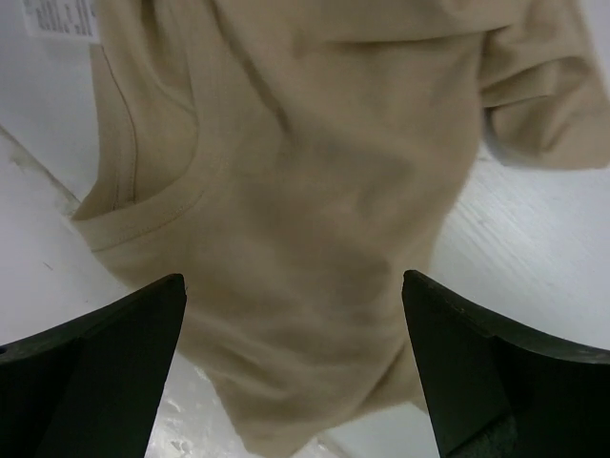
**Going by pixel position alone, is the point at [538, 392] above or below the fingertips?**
below

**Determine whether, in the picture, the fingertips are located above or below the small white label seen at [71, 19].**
below

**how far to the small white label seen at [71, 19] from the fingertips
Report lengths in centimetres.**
18.3 cm

